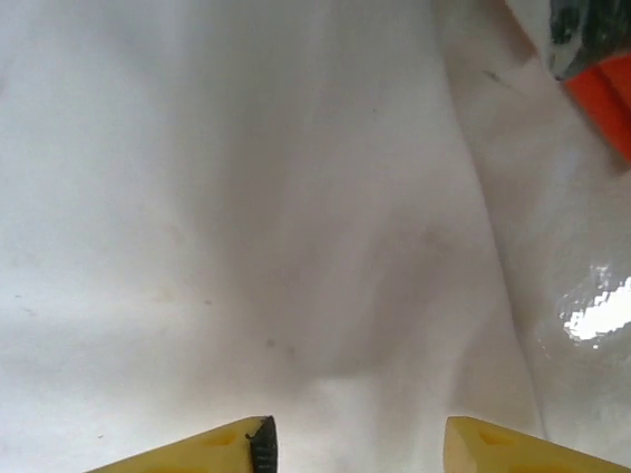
<question>how far left-right is the white cloth @ (x=246, y=231) relative to the hand
Tell me briefly.</question>
<answer>Best guess: 2.6 cm to the left.</answer>
<question>Up or down, in the image from the gripper's camera, to point the fingers at the white cloth @ (x=246, y=231)? Tell me briefly.</question>
<answer>Up from the camera's view.</answer>
<question>what is distance of the white cloth @ (x=246, y=231) to the camera
Answer in a sentence.</question>
<answer>The depth is 10.0 cm.</answer>
